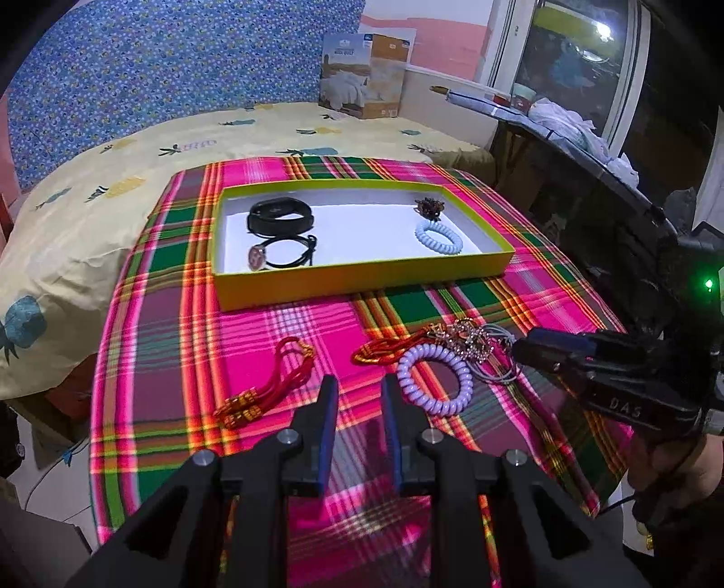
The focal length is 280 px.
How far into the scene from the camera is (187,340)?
6.31 inches

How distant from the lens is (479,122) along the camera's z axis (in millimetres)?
1065

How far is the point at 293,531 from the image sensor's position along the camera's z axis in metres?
0.100

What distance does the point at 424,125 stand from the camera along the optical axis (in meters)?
1.282

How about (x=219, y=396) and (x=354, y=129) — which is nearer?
(x=219, y=396)

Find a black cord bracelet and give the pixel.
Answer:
(281, 253)

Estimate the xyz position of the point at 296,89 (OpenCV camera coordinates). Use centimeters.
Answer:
(-35.0, -125.8, 118.2)

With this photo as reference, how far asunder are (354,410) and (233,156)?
2.319 ft

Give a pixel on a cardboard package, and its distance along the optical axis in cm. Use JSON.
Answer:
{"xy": [362, 77], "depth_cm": 104.1}

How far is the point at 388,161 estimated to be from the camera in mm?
466

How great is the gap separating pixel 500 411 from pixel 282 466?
0.156 m

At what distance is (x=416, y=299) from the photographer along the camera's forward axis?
0.740ft

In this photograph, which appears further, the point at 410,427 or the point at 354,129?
the point at 354,129

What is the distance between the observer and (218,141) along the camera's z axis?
2.291 ft

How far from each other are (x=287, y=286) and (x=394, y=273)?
81mm

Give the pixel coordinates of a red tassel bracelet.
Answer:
[272, 385]

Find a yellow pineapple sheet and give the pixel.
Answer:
(113, 190)

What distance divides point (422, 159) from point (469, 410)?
84.2 cm

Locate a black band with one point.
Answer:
(281,215)

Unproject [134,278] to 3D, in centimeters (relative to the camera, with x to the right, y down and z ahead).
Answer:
(-19.7, -2.8, 18.5)

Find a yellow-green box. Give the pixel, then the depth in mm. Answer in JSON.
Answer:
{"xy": [362, 283], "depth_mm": 207}

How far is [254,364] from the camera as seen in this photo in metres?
0.161

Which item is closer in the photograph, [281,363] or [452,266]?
[281,363]
